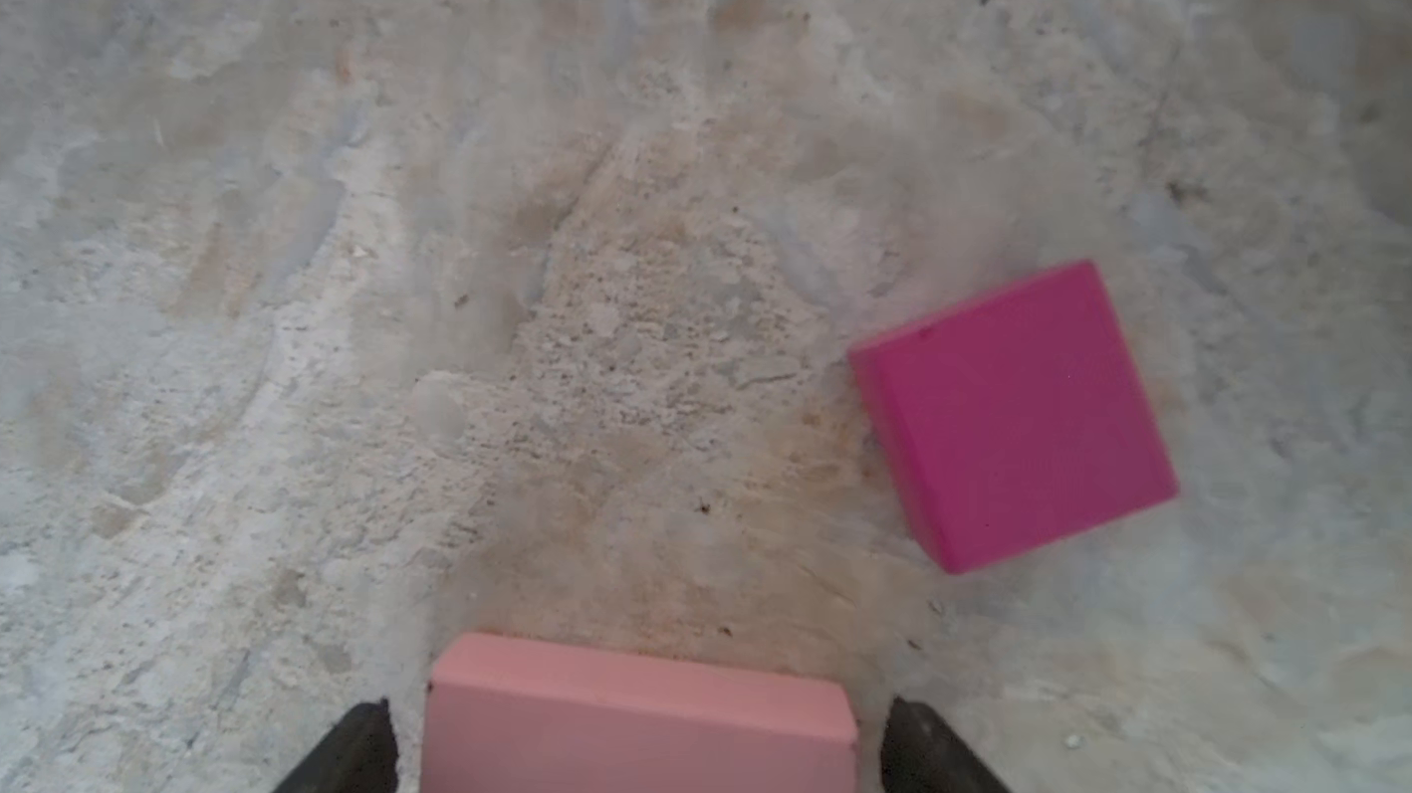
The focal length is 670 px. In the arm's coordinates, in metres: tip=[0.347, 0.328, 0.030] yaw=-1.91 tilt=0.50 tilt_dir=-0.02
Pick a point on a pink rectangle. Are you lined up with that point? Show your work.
Pink rectangle: at (633, 772)
Going straight down, the gripper lands at: (628, 744)
Gap right in the image ~ 0.001 m
Gap up in the image ~ -0.003 m
Image right, in the arm's axes = (cos(yaw), sin(yaw)) = (cos(-1.91), sin(-1.91)) = (-0.333, -0.943)
Image up, in the arm's axes = (-sin(yaw), cos(yaw)) = (0.943, -0.333)
Move = gap right * image right + gap up * image up = 0.001 * (-0.333, -0.943) + (-0.003) * (0.943, -0.333) = (-0.003, 0.000) m
Target = tip + move = (0.347, 0.328) + (-0.003, 0.000) = (0.344, 0.328) m
Distance to move = sqrt((-0.003)**2 + 0.000**2) = 0.003 m
Lined up (within 0.02 m)? 0.003 < 0.02, so yes
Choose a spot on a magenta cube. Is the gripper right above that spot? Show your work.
Magenta cube: at (1015, 415)
Going straight down, the gripper lands at: (628, 744)
Gap right in the image ~ 0.050 m
Gap up in the image ~ 0.043 m
Image right, in the arm's axes = (cos(yaw), sin(yaw)) = (cos(-1.91), sin(-1.91)) = (-0.333, -0.943)
Image up, in the arm's axes = (-sin(yaw), cos(yaw)) = (0.943, -0.333)
Move = gap right * image right + gap up * image up = 0.050 * (-0.333, -0.943) + 0.043 * (0.943, -0.333) = (0.024, -0.061) m
Target = tip + move = (0.347, 0.328) + (0.024, -0.061) = (0.371, 0.267) m
Distance to move = sqrt(0.024**2 + (-0.061)**2) = 0.066 m
Lined up (within 0.02 m)? 0.066 >= 0.02, so no
